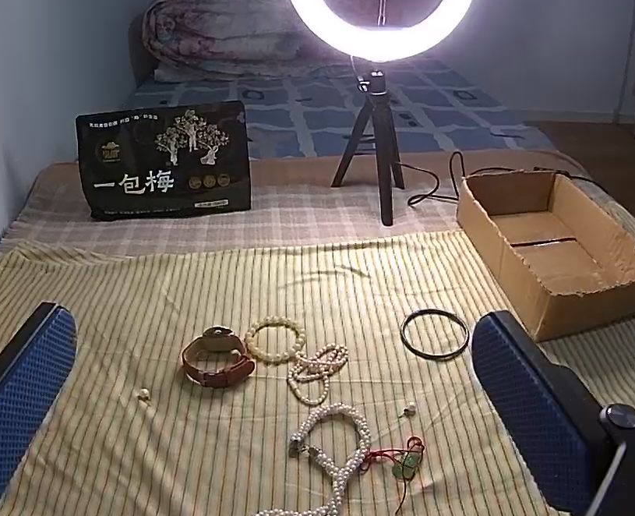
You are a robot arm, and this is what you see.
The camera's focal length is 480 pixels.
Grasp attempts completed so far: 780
### In this image, is pixel [124, 372] over 7in away from the camera?
yep

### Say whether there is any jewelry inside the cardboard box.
No, the box looks empty.

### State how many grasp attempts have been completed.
780 grasp attempts

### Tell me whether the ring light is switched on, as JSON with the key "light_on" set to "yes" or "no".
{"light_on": "yes"}

### Which object lies further away from the lens, the brown leather watch at [217, 358] or pixel [149, 208]?
pixel [149, 208]

### how far past pixel [189, 466] is pixel [38, 171], depth-wise
In inches, please.
13.9

### Give the depth of pixel [345, 60] relative to the camera. In inches, please.
51.5

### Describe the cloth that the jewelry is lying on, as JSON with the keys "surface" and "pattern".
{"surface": "yellowish cloth", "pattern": "striped"}

